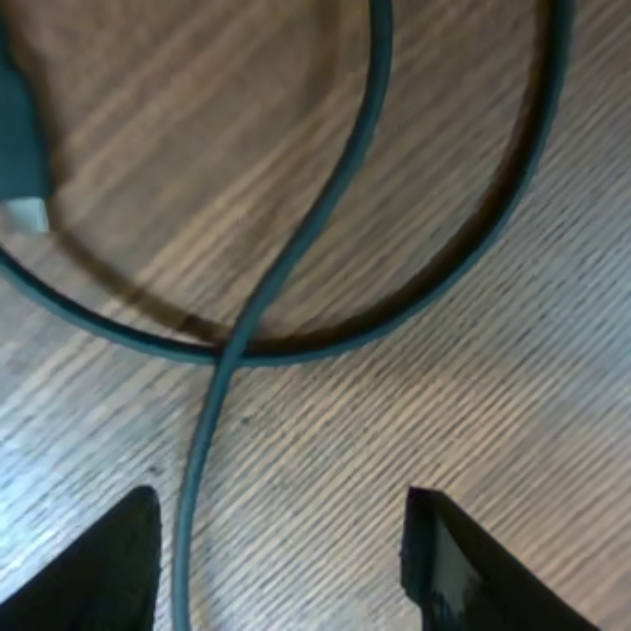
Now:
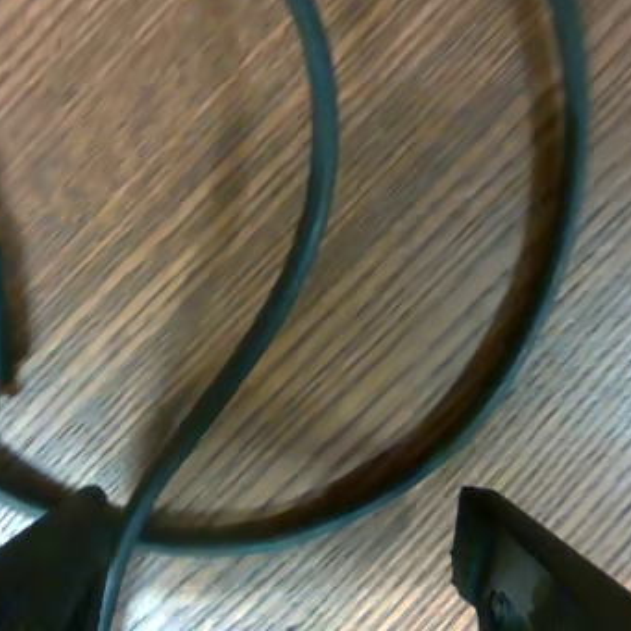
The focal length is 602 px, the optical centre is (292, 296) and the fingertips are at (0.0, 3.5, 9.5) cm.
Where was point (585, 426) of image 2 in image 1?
[498, 262]
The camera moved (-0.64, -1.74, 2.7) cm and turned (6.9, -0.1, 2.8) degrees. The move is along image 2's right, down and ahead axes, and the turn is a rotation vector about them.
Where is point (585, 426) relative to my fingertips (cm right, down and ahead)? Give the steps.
Same point in image 1: (498, 262)
Lens distortion: small
With the camera's turn undone = (498, 262) rotated by (-6.9, 0.1, -2.8) degrees = (499, 324)
Disparity in y = 324 - 426 = -102 px
Pixels from centre = 324 - 296 = 28 px
Depth = (focal length * move down - pixels from centre * move ahead) / disparity = (602 * (-1.74) - 28 * 2.7) / (-102) = (-1047.48 - 75.6) / (-102) = -1123.08 / (-102) = 11.0 cm
Right of the camera = (x - centre x) * depth / focal length = (585 - 292) * 11.0 / 602 = 5.4 cm
Down from the camera = (y - centre y) * depth / focal length = (426 - 296) * 11.0 / 602 = 2.4 cm
Offset = (right, down, depth) - fingertips = (5.4, 2.4, 11.0) - (0.0, 3.5, 9.5) = (5.4, -1.1, 1.5) cm
If I closed now, would that point be between the fingertips? no
